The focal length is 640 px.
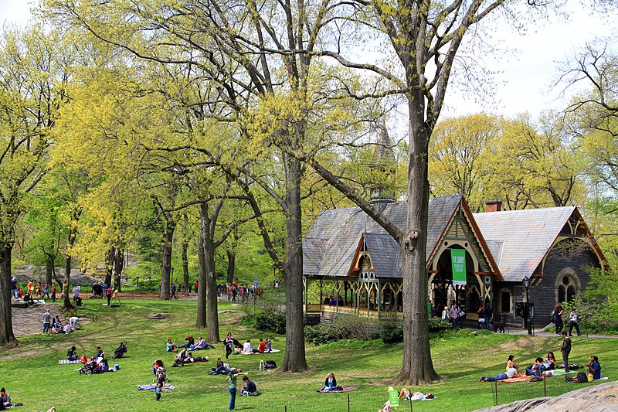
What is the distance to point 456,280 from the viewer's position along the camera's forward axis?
3497cm

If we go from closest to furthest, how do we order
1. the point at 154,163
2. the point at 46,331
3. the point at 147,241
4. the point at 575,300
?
the point at 154,163, the point at 575,300, the point at 46,331, the point at 147,241

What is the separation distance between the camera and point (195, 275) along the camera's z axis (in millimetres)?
67812

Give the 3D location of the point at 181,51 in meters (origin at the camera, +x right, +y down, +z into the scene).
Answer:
(-4.76, -5.79, 23.83)

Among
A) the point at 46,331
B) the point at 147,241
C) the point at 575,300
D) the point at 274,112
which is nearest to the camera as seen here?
the point at 274,112

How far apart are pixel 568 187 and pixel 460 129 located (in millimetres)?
12184

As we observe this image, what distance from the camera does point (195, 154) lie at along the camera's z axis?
2622 centimetres

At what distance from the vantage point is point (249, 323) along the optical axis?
41.9 meters

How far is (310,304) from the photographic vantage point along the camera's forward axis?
42.1 meters

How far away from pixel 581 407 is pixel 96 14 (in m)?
19.6

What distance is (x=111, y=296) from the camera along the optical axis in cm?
4875

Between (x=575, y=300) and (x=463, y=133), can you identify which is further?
(x=463, y=133)

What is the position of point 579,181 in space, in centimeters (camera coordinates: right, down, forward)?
(2270, -207, 5334)

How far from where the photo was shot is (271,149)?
27.0 metres

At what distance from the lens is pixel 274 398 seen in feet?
68.8

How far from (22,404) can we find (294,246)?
1135 cm

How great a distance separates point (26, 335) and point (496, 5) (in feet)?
105

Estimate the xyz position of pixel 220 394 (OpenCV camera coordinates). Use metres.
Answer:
(-3.16, 6.74, 22.73)

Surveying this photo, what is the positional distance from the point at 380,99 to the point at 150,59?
808 centimetres

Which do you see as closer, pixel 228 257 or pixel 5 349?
pixel 5 349

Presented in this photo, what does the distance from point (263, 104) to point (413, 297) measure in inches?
320

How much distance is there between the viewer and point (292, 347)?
2653 cm

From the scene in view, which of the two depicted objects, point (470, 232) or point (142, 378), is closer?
point (142, 378)
